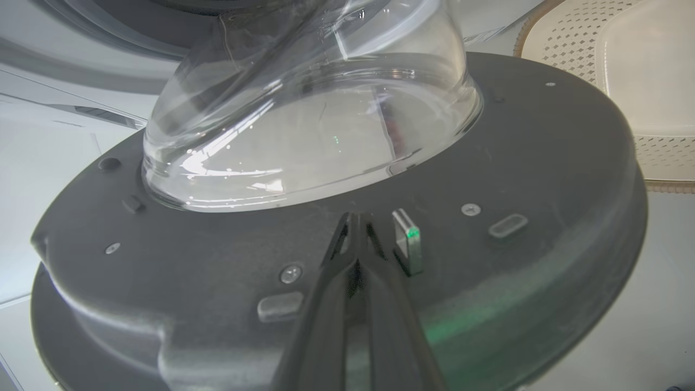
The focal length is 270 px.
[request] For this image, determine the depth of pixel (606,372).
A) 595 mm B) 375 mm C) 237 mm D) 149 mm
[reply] B
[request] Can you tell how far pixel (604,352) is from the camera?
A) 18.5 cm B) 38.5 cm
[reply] B
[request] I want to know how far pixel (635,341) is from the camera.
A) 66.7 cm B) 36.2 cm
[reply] B
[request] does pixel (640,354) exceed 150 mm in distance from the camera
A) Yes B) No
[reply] A
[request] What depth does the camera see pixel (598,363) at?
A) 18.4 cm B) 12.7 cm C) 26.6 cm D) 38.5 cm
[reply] D
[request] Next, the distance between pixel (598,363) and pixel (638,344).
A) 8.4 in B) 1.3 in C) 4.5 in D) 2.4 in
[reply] D
